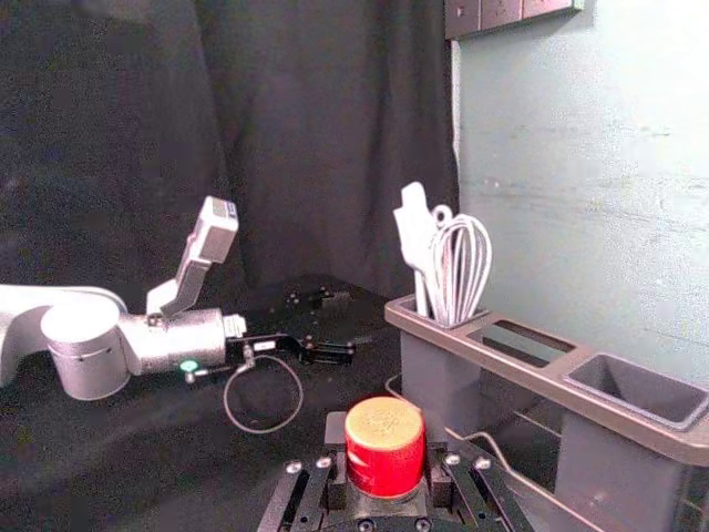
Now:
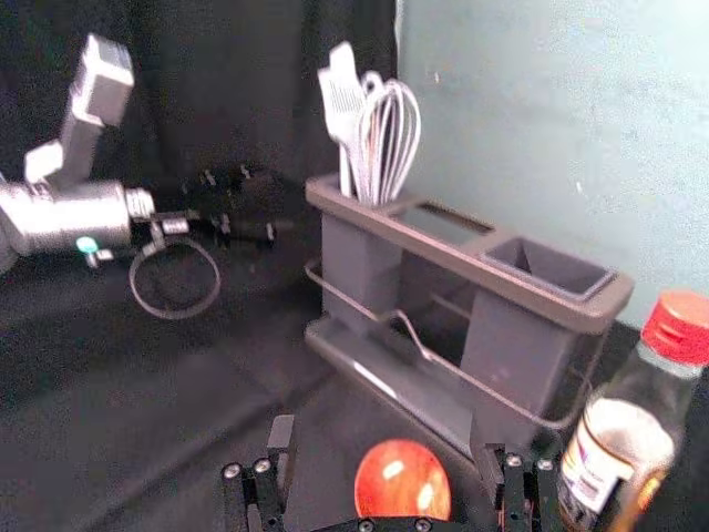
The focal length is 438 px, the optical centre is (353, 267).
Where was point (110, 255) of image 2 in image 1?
[205, 372]
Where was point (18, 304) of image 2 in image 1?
[123, 418]
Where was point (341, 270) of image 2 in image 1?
[422, 387]
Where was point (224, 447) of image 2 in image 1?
out of view
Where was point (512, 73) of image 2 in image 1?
[572, 177]
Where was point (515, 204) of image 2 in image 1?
[592, 301]
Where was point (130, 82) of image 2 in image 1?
[235, 228]
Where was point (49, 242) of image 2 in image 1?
[158, 363]
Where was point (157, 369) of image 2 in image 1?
[246, 487]
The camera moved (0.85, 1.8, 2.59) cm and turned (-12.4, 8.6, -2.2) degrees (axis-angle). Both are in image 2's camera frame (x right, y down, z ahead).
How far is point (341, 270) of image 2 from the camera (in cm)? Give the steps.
Same point in image 1: (422, 387)
Lens distortion: small
With the camera's turn undone = (422, 387) rotated by (12.4, -8.6, 2.2) degrees = (352, 290)
Parallax in y = 290 - 270 = 20 px
Pixels from centre = 290 - 267 = 23 px
Depth = (focal length × move down - pixels from centre × move ahead) / parallax = (438 × 1.8 - 23 × 2.59) / 20 = (788.4 - 59.57) / 20 = 728.83 / 20 = 36.4 cm
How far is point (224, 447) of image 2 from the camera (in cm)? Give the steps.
Same point in image 1: out of view, so can't triangulate
Depth by eye ≈ 32.6 cm
